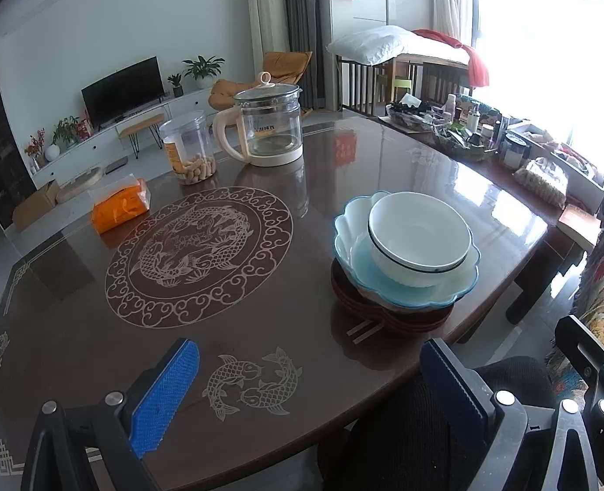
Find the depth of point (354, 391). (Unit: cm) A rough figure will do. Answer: 25
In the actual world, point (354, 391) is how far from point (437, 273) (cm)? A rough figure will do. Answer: 15
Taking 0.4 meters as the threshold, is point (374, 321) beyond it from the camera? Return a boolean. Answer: false
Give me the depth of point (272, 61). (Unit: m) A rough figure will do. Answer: 2.14
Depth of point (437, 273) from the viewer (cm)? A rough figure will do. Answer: 23
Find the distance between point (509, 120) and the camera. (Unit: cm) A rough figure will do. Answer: 74
